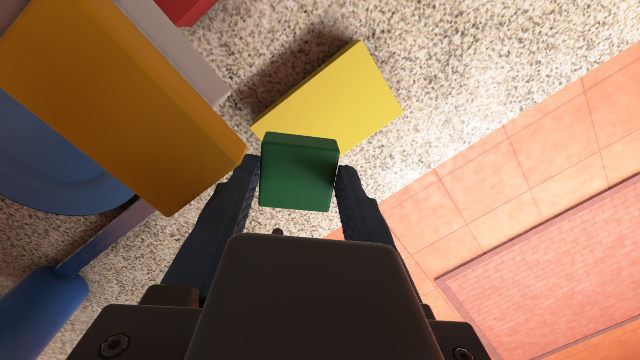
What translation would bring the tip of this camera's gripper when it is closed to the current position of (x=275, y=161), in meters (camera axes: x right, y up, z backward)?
(-0.013, 0.006, 0.006)

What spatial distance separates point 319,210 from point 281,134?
0.05 meters

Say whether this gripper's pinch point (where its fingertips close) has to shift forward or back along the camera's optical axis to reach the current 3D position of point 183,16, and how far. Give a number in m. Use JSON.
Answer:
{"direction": "forward", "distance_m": 0.140}

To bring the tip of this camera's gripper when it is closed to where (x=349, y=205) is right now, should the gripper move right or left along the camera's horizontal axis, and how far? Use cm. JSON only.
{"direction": "right", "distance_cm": 2.7}

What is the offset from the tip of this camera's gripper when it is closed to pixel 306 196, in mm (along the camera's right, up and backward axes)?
(5, -15, -6)

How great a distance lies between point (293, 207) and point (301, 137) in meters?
0.04

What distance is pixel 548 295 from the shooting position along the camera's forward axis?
2068 millimetres

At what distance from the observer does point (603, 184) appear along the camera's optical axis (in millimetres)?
1655

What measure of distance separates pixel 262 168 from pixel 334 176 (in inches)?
1.70

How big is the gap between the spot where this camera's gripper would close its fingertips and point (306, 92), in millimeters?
217

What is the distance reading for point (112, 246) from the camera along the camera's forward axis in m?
0.50

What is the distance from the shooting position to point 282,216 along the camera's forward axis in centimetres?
49.5

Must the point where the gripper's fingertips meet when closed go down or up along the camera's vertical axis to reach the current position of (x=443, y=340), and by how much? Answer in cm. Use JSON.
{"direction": "down", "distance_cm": 3.9}

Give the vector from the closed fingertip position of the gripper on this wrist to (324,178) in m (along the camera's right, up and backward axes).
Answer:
(0.016, -0.004, -0.001)

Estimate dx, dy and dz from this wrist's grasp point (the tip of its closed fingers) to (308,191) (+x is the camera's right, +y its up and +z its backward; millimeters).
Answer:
(6, -12, -4)

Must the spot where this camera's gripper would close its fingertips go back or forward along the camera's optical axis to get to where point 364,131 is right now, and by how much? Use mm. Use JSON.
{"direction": "forward", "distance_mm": 217}

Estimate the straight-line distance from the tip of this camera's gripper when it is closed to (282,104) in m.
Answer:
0.22

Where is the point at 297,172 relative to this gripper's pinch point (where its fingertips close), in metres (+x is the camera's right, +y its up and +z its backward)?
(0.000, 0.000, 0.002)

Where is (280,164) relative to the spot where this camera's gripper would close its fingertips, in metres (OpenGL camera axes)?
(-0.010, 0.004, 0.005)

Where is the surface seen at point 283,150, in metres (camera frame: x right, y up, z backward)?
(-0.021, 0.017, -0.159)
